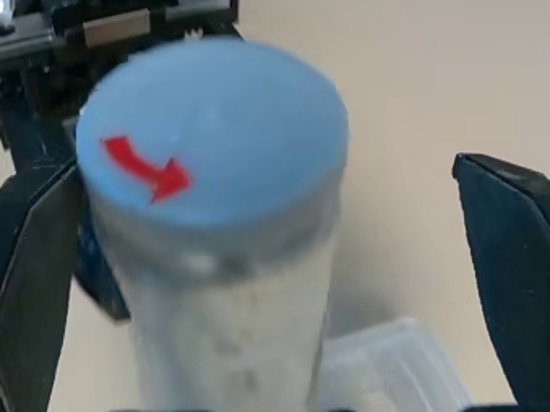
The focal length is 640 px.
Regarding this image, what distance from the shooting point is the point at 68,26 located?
0.558 ft

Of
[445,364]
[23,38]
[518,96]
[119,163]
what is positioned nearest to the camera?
[119,163]

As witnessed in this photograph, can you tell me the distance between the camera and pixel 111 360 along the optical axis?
0.28 m

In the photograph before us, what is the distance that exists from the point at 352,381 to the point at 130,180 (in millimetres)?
195

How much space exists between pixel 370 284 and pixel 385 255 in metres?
0.02

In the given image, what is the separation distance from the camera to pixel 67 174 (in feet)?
0.36

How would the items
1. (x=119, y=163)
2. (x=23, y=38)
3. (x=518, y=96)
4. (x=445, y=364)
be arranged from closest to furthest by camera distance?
(x=119, y=163) → (x=23, y=38) → (x=445, y=364) → (x=518, y=96)

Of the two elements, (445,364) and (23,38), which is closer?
(23,38)

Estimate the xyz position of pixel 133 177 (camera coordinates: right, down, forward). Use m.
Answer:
(-0.025, -0.005, 0.111)

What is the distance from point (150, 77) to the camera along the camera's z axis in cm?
12.5

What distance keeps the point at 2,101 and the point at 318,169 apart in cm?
11.2

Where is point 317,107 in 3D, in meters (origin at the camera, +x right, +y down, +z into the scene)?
(0.008, -0.019, 0.124)

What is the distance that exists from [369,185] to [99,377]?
17.3 centimetres

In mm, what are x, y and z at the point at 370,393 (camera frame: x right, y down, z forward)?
(40, 79, 285)

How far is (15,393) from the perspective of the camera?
3.26 inches

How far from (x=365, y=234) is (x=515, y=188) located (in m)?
0.23

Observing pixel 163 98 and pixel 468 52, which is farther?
pixel 468 52

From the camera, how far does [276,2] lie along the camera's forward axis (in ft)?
1.54

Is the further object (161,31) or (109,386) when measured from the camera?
(109,386)

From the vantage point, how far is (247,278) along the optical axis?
117 millimetres

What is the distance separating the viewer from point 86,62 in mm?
179

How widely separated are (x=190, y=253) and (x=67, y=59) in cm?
9.3

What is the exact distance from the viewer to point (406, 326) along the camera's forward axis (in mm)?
270
